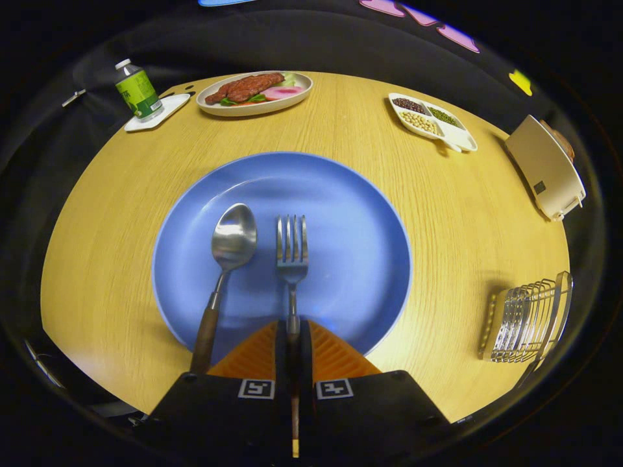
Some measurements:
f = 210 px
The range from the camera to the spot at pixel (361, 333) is 0.137 m.
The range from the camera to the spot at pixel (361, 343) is 0.129 m.
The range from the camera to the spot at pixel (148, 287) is 0.152 m.
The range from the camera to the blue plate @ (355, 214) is 0.182 m.
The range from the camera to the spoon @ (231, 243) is 0.159 m.
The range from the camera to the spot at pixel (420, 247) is 0.180 m.
